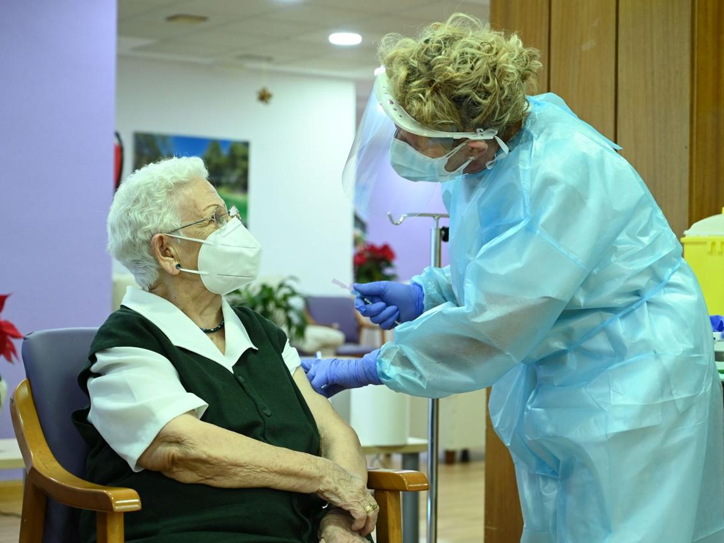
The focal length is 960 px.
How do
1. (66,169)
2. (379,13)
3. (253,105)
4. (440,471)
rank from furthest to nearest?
(253,105)
(379,13)
(440,471)
(66,169)

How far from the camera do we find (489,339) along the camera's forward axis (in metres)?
1.75

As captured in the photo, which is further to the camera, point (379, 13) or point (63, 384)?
point (379, 13)

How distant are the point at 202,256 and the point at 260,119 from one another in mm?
7062

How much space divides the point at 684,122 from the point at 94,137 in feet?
9.81

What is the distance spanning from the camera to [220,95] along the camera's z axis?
8.62 m

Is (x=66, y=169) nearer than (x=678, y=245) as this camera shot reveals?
No

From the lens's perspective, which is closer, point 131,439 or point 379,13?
point 131,439

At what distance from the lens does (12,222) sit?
173 inches

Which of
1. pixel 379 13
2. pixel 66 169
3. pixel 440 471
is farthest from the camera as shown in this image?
pixel 379 13

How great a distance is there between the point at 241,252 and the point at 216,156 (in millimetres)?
6811

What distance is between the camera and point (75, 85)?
4516 millimetres

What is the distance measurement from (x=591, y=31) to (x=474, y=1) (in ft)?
11.9

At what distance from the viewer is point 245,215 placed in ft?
28.2

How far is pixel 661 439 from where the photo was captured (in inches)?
67.9

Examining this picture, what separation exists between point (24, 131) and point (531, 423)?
330cm

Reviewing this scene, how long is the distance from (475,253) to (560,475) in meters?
0.46

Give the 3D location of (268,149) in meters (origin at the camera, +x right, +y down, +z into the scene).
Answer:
(-0.86, -1.12, 8.81)

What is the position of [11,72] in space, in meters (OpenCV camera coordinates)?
(-1.61, -0.92, 4.37)

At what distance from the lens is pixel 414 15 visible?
669 cm

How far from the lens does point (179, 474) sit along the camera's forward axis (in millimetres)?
1688

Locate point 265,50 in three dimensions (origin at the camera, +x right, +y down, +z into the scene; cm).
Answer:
(-79, -181, 781)

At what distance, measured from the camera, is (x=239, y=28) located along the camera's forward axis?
703 centimetres
